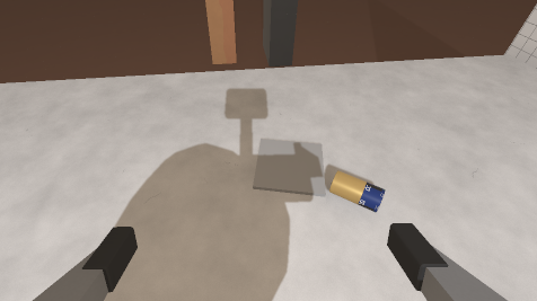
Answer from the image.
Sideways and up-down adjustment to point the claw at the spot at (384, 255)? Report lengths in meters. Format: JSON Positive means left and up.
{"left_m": -0.119, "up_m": -0.117}
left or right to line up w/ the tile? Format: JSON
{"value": "right"}
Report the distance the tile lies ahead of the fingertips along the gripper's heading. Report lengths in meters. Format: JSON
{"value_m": 0.208}
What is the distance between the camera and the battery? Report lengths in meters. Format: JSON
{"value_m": 0.275}
